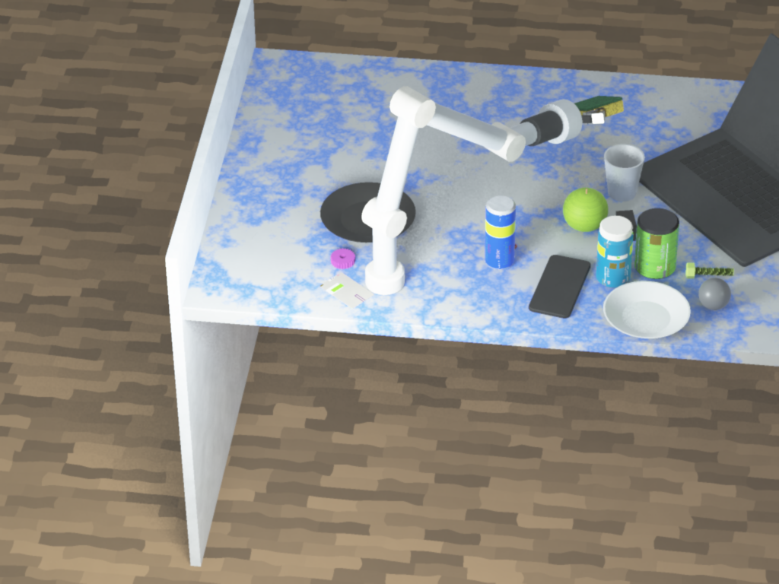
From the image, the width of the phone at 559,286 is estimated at 0.08 m.
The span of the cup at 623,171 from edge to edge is 0.06 m.
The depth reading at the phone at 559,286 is 4.85 m.
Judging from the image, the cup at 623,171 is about 0.10 m long.
